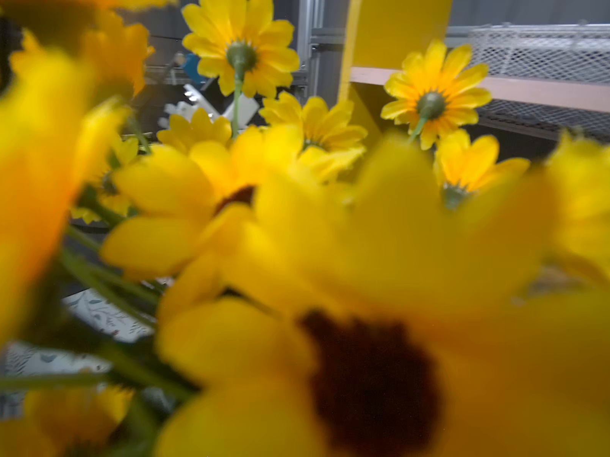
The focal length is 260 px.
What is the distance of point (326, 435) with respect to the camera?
0.061m

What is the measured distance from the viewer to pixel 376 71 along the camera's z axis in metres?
0.243

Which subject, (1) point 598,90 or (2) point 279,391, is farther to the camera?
(1) point 598,90

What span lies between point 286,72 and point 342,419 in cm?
21.4

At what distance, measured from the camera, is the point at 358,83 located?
10.54 inches

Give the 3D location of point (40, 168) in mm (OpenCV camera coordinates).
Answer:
(-49, -10, 46)

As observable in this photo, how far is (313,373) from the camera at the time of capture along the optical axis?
0.063m

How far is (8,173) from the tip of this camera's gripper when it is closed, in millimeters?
93

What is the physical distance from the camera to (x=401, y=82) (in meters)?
0.224

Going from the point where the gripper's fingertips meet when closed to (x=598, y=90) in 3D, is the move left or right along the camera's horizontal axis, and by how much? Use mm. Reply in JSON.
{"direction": "right", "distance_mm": 172}

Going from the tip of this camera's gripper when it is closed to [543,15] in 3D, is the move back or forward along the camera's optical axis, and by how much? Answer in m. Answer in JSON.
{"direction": "forward", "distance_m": 0.282}

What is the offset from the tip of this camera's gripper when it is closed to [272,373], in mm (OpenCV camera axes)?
(-6, -18, -38)

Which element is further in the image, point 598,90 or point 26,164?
point 598,90

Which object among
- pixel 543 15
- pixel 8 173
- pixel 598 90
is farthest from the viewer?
pixel 543 15

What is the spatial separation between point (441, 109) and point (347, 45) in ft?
0.352

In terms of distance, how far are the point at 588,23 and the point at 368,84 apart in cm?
34.1

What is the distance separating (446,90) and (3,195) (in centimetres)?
26.5

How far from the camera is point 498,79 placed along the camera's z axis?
180 mm

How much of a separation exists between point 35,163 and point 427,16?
422 millimetres

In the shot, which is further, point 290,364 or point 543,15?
point 543,15

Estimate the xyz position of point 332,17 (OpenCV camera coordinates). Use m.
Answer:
(0.072, -0.528, 0.679)

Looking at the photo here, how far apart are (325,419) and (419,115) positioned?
23.6 cm

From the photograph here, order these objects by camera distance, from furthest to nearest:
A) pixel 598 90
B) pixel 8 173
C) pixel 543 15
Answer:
pixel 543 15
pixel 598 90
pixel 8 173

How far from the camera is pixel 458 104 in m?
0.219

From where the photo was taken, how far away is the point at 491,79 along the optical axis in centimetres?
18.2

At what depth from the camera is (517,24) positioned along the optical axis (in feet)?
1.304

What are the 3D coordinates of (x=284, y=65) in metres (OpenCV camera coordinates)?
(-0.017, -0.121, 0.201)
